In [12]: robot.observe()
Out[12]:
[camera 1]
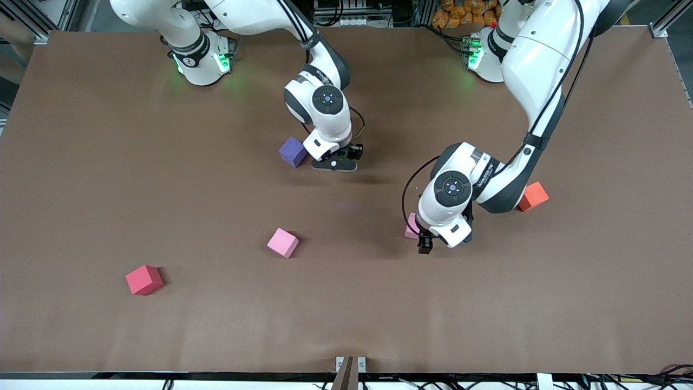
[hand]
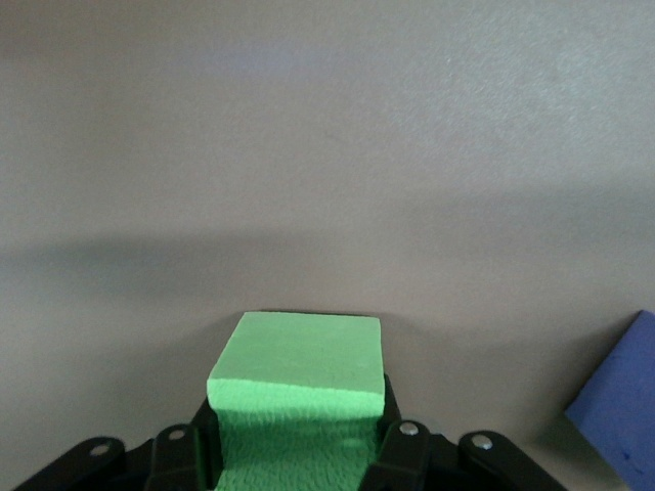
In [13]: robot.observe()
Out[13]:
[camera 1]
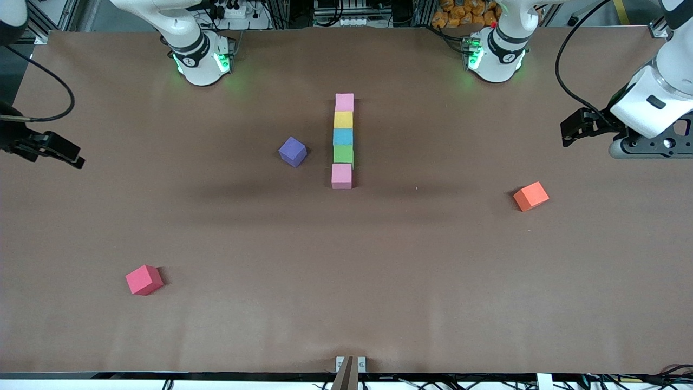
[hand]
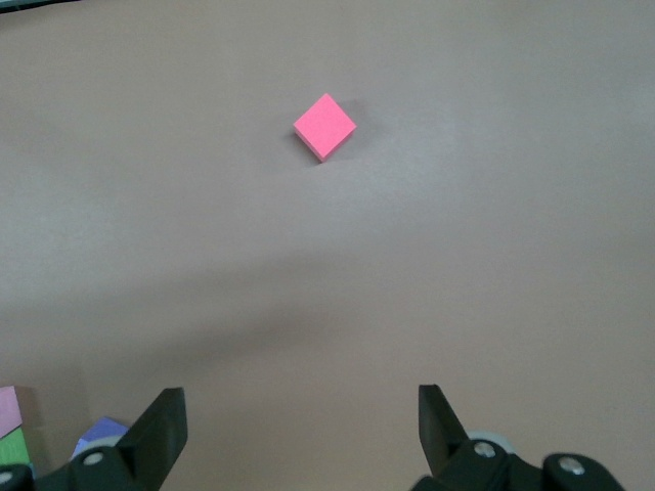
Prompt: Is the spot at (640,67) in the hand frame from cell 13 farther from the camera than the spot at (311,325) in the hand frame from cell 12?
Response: Yes.

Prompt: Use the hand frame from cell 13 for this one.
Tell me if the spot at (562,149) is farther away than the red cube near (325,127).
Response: Yes.

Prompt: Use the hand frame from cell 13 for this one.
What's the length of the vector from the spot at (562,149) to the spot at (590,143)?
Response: Approximately 1.6 in.

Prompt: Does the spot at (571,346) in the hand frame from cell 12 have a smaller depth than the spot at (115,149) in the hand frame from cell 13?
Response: Yes.

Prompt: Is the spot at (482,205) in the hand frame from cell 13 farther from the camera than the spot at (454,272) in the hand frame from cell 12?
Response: Yes.

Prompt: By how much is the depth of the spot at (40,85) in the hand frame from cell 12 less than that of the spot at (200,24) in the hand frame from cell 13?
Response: 15.2 in.

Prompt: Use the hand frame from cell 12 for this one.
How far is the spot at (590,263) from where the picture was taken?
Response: Approximately 6.8 in.

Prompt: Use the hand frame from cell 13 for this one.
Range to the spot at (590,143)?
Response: Approximately 22.6 in.

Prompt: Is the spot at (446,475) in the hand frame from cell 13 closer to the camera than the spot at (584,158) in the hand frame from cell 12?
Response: Yes.

